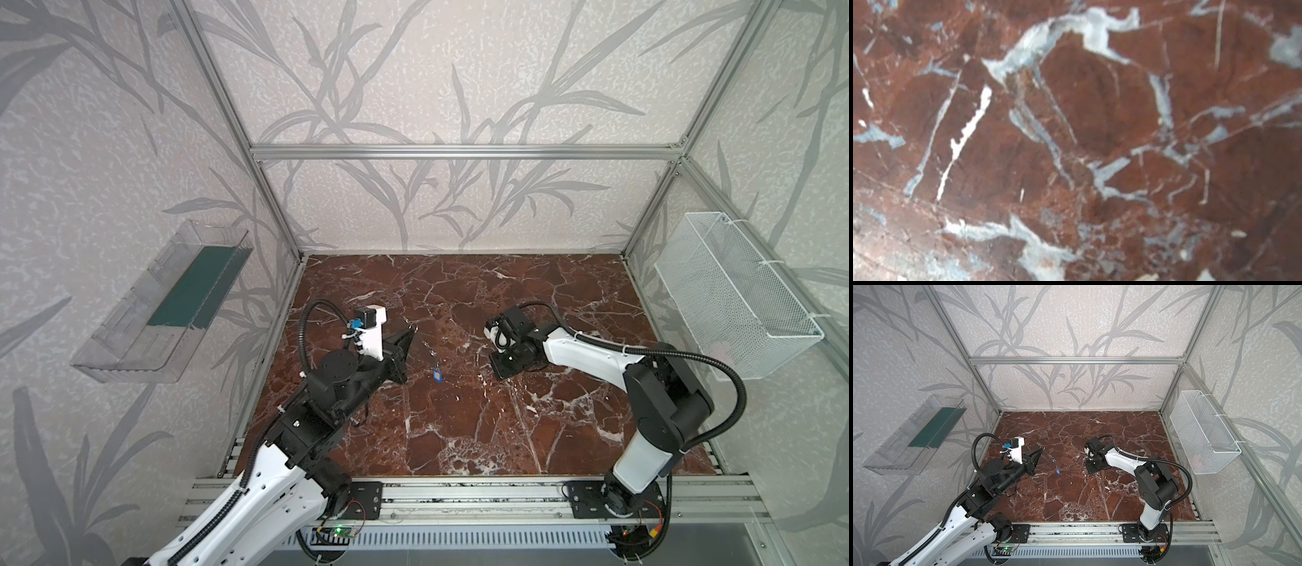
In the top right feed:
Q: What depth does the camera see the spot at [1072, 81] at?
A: 0.113 m, roughly.
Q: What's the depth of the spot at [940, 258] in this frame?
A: It's roughly 0.114 m from the lens.
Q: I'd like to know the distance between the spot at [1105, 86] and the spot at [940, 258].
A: Approximately 0.069 m.
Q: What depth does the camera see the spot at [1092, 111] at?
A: About 0.113 m.
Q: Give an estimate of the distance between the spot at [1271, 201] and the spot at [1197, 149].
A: It comes to 0.023 m.
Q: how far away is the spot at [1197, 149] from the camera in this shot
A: I'd estimate 0.114 m.
